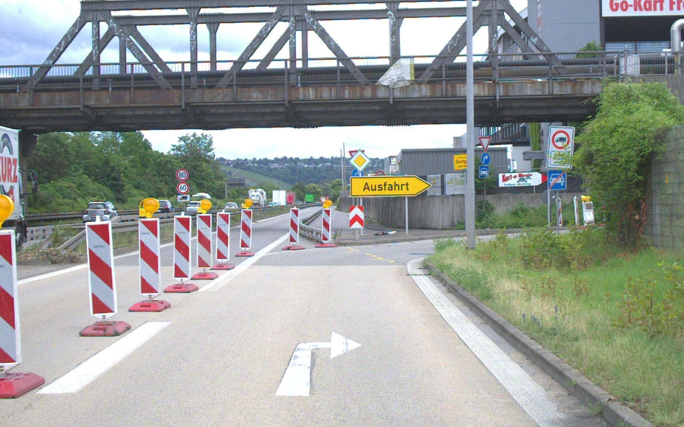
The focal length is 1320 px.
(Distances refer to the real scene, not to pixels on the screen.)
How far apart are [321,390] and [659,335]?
12.0 ft

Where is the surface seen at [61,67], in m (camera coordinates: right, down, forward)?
(-14.26, -7.39, 67.14)

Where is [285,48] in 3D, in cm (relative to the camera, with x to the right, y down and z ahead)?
(-302, -888, 7153)

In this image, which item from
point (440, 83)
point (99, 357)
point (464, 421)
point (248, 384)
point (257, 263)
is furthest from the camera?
point (440, 83)

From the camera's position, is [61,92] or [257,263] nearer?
[257,263]

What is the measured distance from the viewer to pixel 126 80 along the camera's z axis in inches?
2757

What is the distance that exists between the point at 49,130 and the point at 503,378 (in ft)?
209

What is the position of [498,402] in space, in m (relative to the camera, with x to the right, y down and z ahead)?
(1.20, 1.44, 10.17)

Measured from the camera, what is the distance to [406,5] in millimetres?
65399

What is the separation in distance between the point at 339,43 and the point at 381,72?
150 inches

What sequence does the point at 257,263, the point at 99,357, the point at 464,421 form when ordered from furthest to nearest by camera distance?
the point at 257,263 > the point at 99,357 > the point at 464,421

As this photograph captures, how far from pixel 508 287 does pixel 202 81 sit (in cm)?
5192

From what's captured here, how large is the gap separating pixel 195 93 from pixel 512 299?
156 feet

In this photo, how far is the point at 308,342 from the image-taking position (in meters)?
14.4

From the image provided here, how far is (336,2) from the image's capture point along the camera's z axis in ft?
215

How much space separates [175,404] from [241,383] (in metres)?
1.26

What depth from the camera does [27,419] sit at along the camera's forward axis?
30.2ft

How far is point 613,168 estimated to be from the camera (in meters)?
30.8

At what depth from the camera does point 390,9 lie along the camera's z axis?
232ft

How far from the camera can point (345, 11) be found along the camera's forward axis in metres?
71.0

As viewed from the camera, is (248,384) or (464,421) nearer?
(464,421)

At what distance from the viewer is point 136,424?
903 cm

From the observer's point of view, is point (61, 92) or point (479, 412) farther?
point (61, 92)
